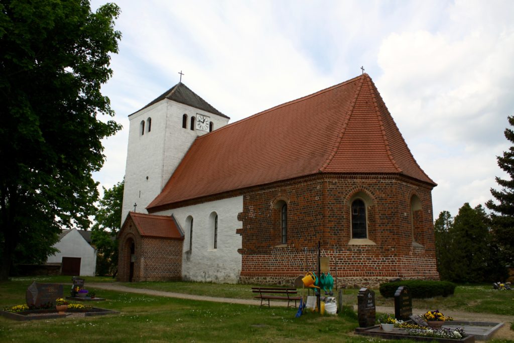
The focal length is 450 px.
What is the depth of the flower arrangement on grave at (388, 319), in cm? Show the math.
Edges: (378, 319), (395, 319)
Real size ≈ 36.9 cm
Apparent size = 395 - 378 = 17 px
Depth = focal length × real size / apparent size = 450 × 36.9 / 17 = 976.8 cm
